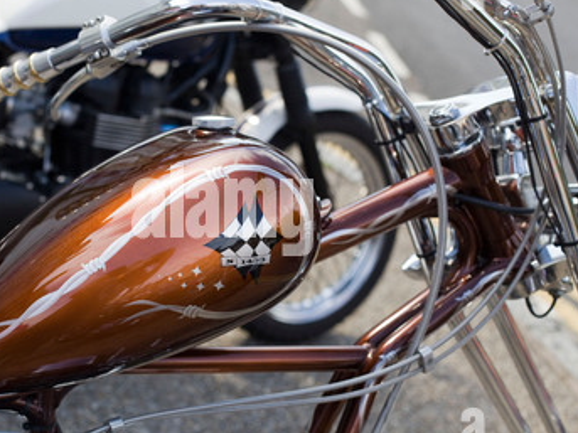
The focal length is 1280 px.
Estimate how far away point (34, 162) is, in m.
2.846
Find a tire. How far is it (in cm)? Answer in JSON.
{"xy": [347, 267], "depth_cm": 327.0}
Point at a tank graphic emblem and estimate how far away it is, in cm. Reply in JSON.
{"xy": [246, 241], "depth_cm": 143.6}
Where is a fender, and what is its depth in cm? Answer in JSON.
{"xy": [277, 113], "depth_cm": 292.3}
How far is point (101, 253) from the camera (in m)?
1.411
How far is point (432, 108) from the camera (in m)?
1.638
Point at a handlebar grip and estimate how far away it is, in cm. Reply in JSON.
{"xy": [10, 80], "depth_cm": 146.8}
